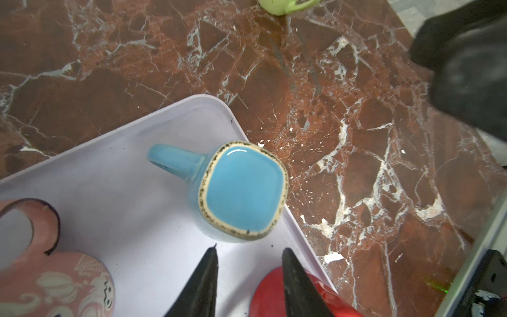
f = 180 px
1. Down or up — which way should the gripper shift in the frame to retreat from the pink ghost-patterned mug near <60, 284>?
up
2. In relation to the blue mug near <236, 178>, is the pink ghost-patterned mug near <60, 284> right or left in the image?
left
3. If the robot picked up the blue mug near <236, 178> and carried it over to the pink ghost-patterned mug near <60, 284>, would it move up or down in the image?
down
